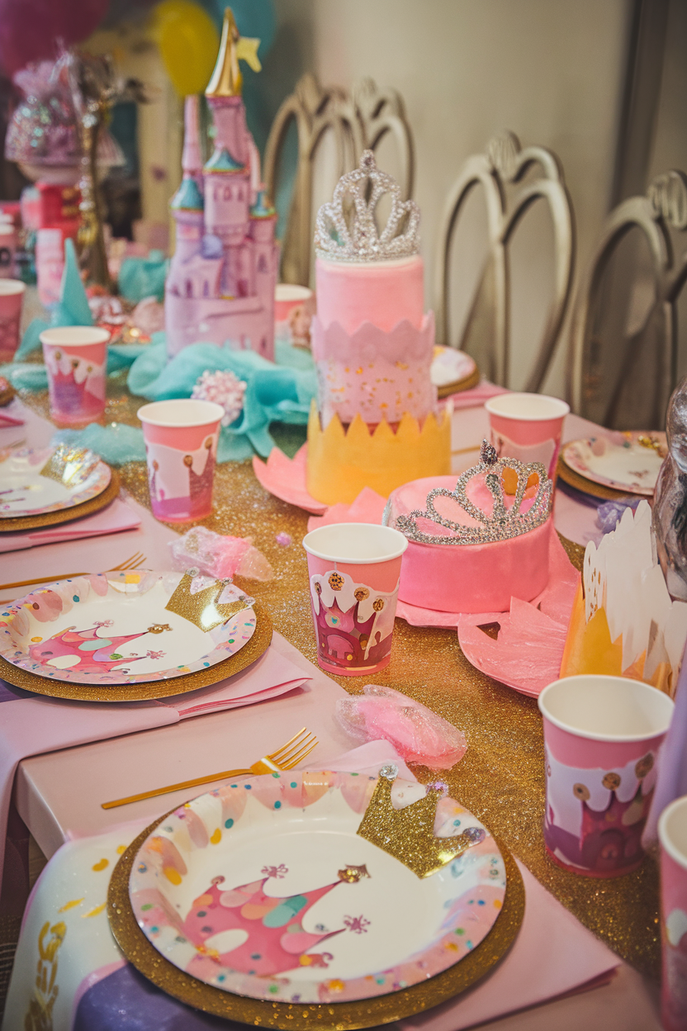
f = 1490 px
camera range to the gold plastic fork seen at <262, 766>: 986 mm.
camera range to the white paper plate with crown design seen at <315, 888>: 881 mm.
camera range to the gold glitter charger plate seen at <253, 893>: 873 mm.
camera range to the tiered pink cake seen at <370, 345>: 1416 mm.
